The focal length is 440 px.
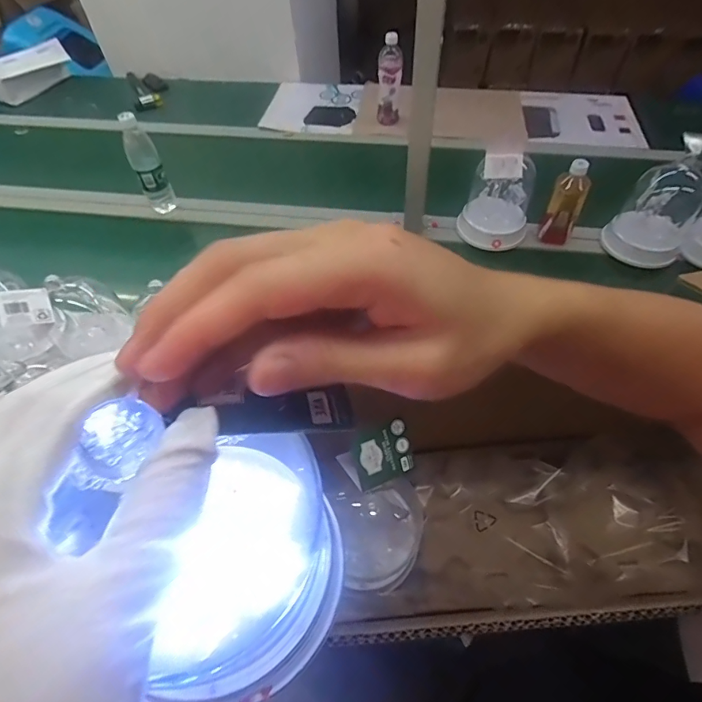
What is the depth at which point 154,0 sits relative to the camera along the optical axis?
54.67 inches

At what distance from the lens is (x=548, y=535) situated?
1.866ft

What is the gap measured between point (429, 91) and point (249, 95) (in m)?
1.005

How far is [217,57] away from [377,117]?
63.6 cm

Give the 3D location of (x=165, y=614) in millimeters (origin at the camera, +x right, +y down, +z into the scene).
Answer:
(-94, 134, 226)

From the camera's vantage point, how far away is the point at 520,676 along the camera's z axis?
44.1cm

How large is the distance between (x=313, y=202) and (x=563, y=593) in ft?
4.092

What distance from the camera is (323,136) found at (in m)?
1.266

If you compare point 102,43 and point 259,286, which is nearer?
point 259,286

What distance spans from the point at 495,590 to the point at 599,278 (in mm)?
731

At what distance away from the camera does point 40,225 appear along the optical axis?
118.5 centimetres

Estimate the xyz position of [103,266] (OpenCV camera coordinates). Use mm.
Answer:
(-716, -245, 1284)

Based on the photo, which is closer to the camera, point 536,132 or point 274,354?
point 274,354

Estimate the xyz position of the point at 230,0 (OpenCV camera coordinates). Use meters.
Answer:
(-0.373, -1.088, 1.364)

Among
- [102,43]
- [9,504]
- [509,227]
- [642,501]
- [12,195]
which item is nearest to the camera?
[9,504]

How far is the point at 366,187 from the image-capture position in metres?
1.314

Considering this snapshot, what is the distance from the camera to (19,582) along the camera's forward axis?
0.378 ft

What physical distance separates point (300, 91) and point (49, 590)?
5.081 feet

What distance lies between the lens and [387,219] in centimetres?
103.1

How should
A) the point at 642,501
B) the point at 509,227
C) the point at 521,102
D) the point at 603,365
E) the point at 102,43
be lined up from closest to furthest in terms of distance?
the point at 603,365 < the point at 642,501 < the point at 509,227 < the point at 521,102 < the point at 102,43

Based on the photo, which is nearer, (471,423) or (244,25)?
(471,423)

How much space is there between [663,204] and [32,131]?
1.749 metres

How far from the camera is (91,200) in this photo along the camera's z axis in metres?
1.160
